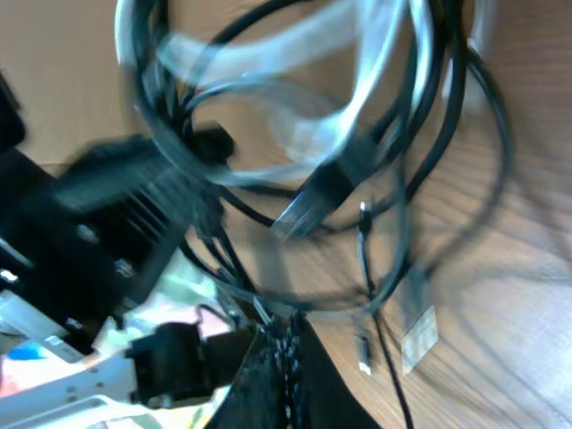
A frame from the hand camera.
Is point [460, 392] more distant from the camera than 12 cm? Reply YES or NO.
YES.
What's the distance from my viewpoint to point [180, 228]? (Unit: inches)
Approx. 6.2 in.
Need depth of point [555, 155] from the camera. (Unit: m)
Approx. 0.181 m.
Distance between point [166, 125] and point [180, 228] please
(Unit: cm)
Approx. 4.1 cm.
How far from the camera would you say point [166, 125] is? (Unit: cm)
Approx. 14.6 cm.
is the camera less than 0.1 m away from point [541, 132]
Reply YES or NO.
NO.
